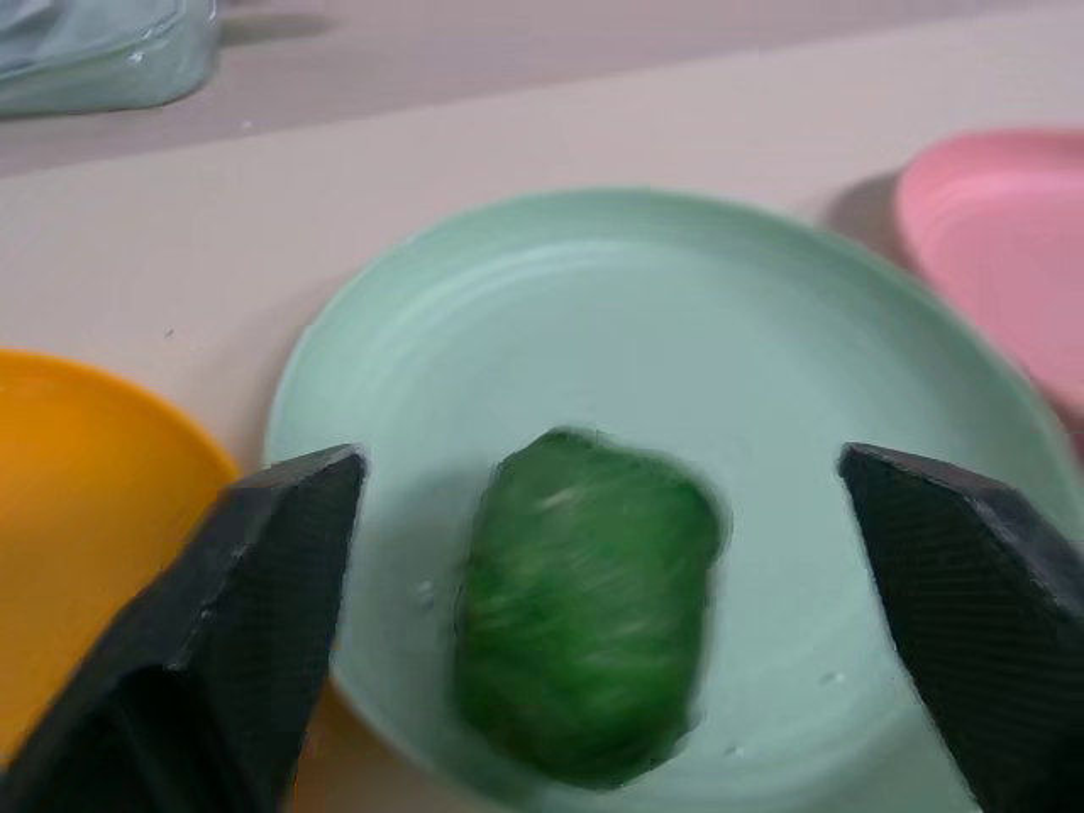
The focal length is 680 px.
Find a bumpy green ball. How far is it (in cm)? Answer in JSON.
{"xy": [585, 629], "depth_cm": 10.2}
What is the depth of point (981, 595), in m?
0.07
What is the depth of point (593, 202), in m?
0.22
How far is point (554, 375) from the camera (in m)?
0.20
